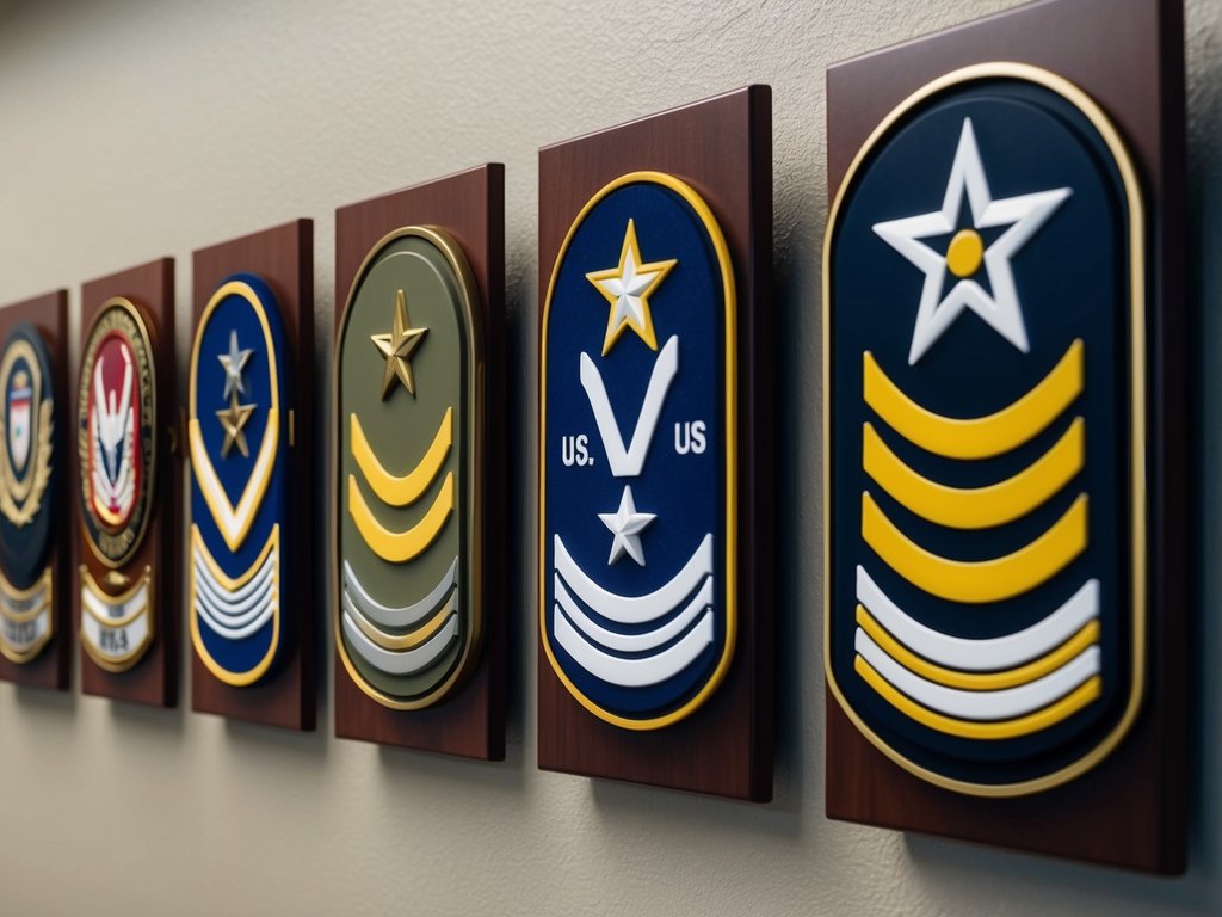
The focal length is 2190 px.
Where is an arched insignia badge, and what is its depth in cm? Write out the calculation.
Position in the image: (991, 434)
Endpoints: (991, 65), (991, 791)
Size in the image = 791 - 65 = 726 px
Actual size ≈ 36.6 cm
Depth = focal length * actual size / size in the image = 2190 * 36.6 / 726 = 110.4 cm
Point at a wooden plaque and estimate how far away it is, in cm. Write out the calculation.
Position in the image: (696, 462)
Endpoints: (658, 781), (671, 112)
Size in the image = sqrt((671 - 658)^2 + (781 - 112)^2) = 669 px
Actual size ≈ 38.9 cm
Depth = focal length * actual size / size in the image = 2190 * 38.9 / 669 = 127.3 cm
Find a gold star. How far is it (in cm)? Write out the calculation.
Position in the image: (630, 291)
Endpoints: (609, 352), (633, 222)
Size in the image = sqrt((633 - 609)^2 + (352 - 222)^2) = 132 px
Actual size ≈ 7.9 cm
Depth = focal length * actual size / size in the image = 2190 * 7.9 / 132 = 131.1 cm
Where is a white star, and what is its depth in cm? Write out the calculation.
Position in the image: (971, 252)
Endpoints: (914, 363), (968, 118)
Size in the image = sqrt((968 - 914)^2 + (363 - 118)^2) = 251 px
Actual size ≈ 12.8 cm
Depth = focal length * actual size / size in the image = 2190 * 12.8 / 251 = 111.7 cm
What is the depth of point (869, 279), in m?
1.16
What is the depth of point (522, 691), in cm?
142.8
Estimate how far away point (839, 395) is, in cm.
117.1
